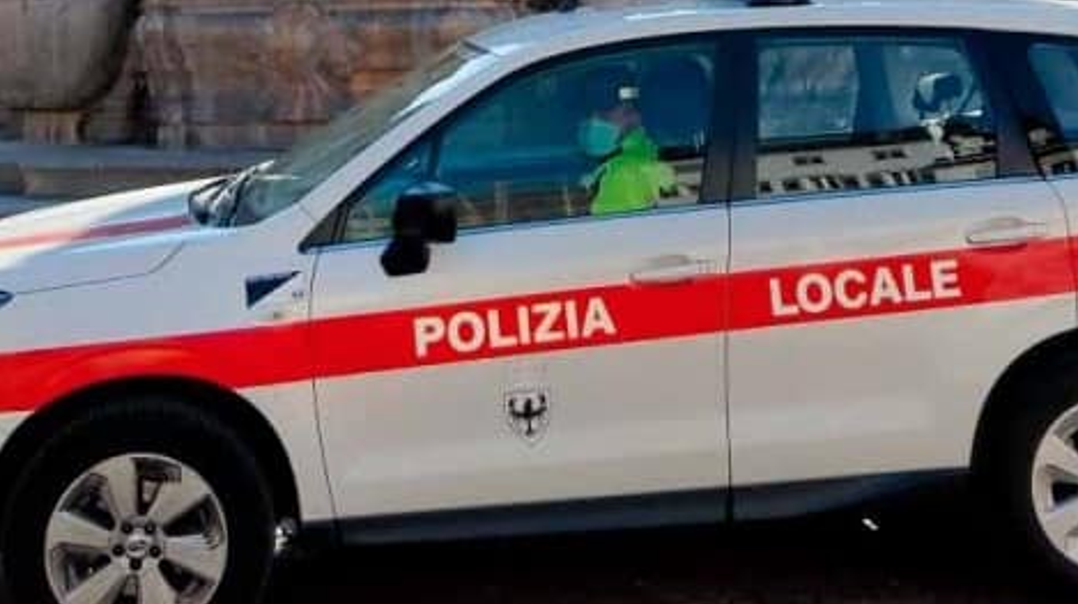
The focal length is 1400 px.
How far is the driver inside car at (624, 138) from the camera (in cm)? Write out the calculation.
Endpoints: (630, 78), (630, 212)
Physical span ~ 34.1 cm
Span in pixels = 212 - 78 = 134 px
Distance from the camera = focal length * physical span / span in pixels = 1400 * 34.1 / 134 = 356.3 cm
